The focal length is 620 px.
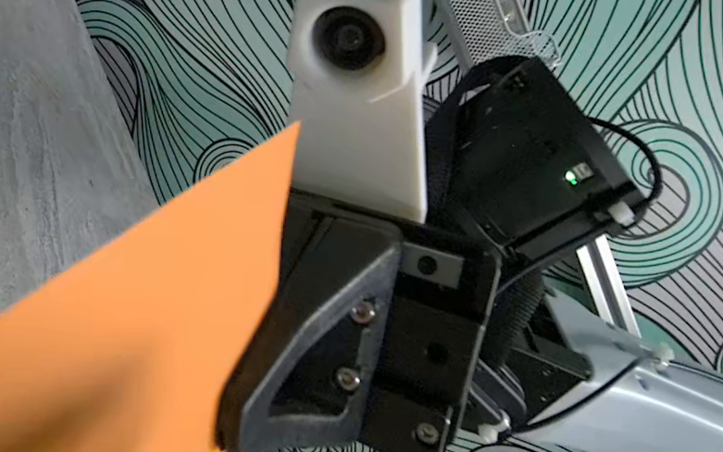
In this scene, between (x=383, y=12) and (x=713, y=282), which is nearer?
(x=383, y=12)

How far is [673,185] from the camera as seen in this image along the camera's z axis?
780 millimetres

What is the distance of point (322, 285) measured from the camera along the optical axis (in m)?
0.189

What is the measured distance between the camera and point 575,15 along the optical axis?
2.375ft

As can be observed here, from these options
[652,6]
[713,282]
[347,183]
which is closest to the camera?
[347,183]

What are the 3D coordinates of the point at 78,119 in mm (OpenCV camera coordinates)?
(-276, -97, 568)

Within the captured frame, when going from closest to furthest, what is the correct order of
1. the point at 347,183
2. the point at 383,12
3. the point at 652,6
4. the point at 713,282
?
the point at 383,12 → the point at 347,183 → the point at 652,6 → the point at 713,282

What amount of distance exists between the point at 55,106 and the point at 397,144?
43.1cm

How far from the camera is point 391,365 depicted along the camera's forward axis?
23.3 cm

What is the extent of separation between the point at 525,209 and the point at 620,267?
1.815 feet

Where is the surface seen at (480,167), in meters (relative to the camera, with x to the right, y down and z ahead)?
(0.044, -0.024, 0.289)

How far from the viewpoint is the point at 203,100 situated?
741mm

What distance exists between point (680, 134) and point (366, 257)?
64.4cm

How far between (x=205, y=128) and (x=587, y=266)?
0.430 meters

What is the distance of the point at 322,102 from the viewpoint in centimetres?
21.2

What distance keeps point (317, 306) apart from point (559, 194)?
13.9 centimetres

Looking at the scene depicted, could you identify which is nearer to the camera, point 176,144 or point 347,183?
point 347,183

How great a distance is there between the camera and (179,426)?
150 millimetres

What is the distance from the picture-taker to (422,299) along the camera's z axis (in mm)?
233

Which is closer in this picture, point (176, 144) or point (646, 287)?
point (176, 144)

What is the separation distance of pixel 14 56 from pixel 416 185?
423 millimetres

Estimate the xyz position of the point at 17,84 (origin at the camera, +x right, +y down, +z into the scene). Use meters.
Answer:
(-0.291, -0.112, 0.474)

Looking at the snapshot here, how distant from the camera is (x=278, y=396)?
19.2cm
